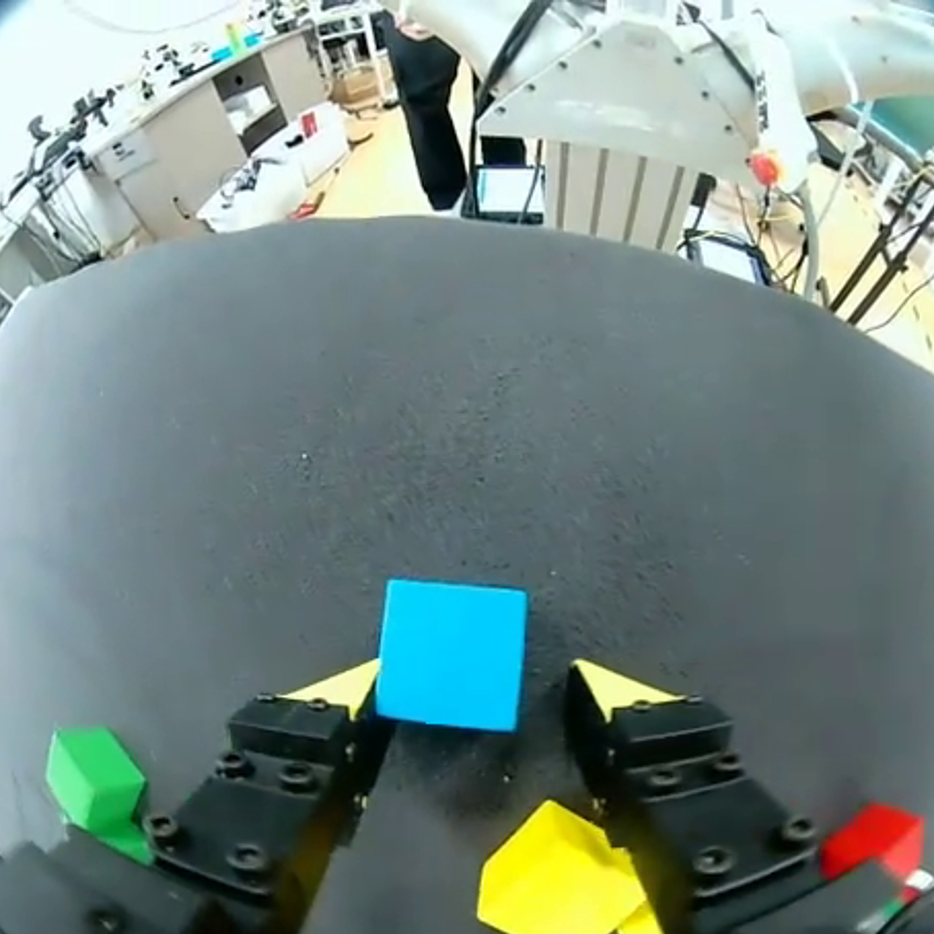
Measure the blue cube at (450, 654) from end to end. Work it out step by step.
True span ≈ 3.2 cm
Opposite edges: (378, 647), (524, 662)
Span in pixels = sqrt((524 - 378)^2 + (662 - 647)^2) = 147 px
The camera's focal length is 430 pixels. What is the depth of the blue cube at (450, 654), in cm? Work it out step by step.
Depth = focal length * true span / span in pixels = 430 * 3.2 / 147 = 9.4 cm
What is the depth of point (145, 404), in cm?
15.6
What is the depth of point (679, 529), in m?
0.122
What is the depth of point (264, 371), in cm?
15.3
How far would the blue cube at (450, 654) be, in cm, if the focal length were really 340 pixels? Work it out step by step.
Depth = focal length * true span / span in pixels = 340 * 3.2 / 147 = 7.4 cm
